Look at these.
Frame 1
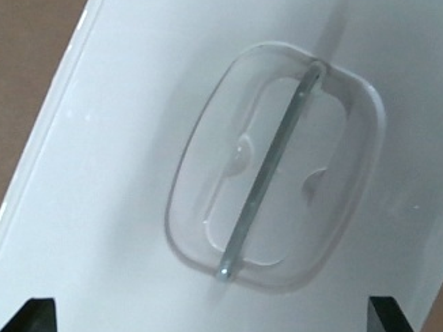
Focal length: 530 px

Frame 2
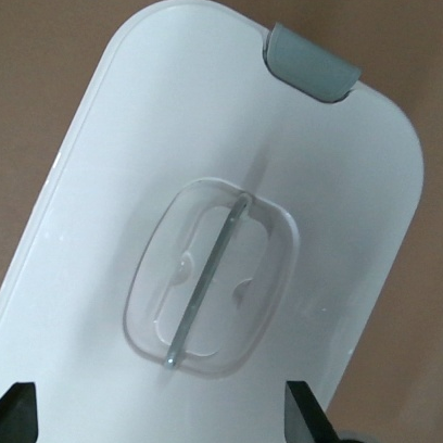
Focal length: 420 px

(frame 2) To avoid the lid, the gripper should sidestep right.
